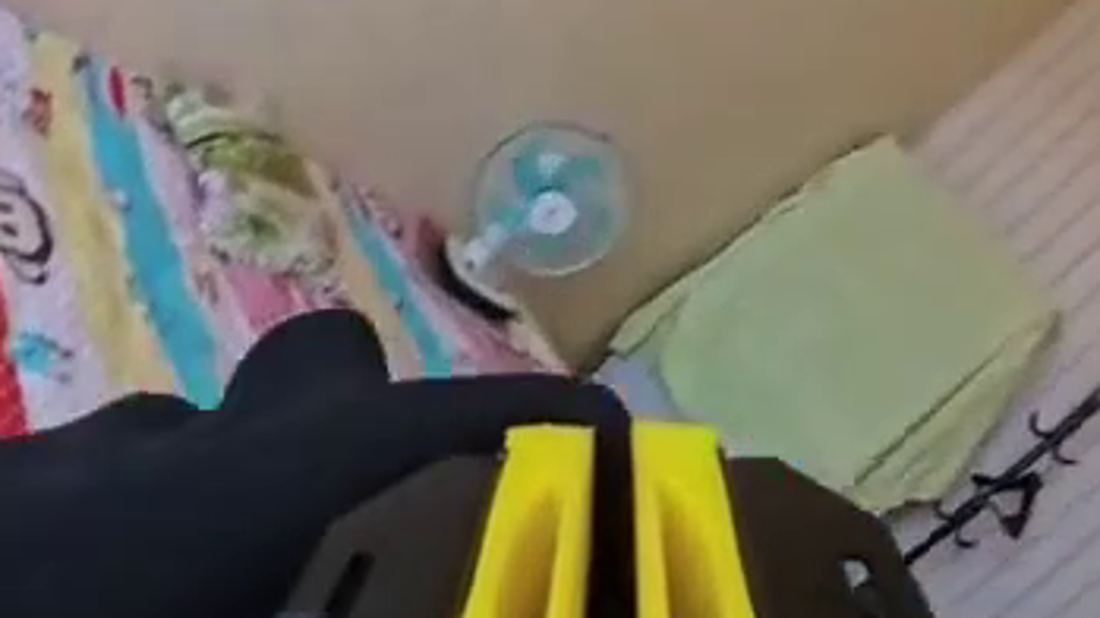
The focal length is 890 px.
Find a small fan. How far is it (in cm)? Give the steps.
Location: (543, 206)
Edges: (502, 143), (566, 276)
Apparent size = sqrt((566 - 502)^2 + (276 - 143)^2) = 148 px
True size: about 33.4 cm
Depth = focal length * true size / apparent size = 890 * 33.4 / 148 = 200.9 cm
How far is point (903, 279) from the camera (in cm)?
273.5
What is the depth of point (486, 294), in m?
2.026
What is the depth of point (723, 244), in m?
2.948
